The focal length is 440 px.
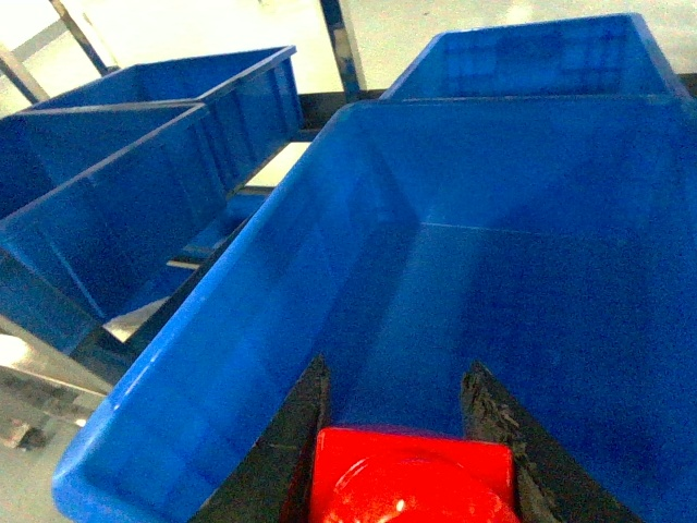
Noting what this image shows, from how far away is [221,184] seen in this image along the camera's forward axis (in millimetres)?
740

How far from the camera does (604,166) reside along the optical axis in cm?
42.1

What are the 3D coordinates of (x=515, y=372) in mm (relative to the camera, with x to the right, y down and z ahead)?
(145, 91, 394)

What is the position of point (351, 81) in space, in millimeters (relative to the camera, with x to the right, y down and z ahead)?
(-8, -392, 892)

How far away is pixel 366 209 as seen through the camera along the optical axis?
0.529 meters

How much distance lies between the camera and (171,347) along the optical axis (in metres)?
0.266

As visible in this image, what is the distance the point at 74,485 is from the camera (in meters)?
0.209

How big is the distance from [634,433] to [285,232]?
1.051 ft

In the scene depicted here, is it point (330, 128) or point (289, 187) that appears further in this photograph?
point (330, 128)

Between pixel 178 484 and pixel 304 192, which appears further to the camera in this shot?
pixel 304 192

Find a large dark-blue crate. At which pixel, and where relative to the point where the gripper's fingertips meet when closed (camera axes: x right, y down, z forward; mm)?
(272, 283), offset (-78, -13, 264)

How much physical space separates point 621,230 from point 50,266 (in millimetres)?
620

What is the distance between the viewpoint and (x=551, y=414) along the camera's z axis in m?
0.360

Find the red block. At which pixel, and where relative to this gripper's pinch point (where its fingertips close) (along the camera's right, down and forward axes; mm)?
(413,485), offset (-1, 8, -39)

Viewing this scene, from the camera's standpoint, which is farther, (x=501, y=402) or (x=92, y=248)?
(x=92, y=248)

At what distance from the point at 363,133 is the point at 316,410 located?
44.7 cm

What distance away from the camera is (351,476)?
0.067 metres

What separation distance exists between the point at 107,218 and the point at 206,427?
35.5 cm

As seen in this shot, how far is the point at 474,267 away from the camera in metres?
0.490
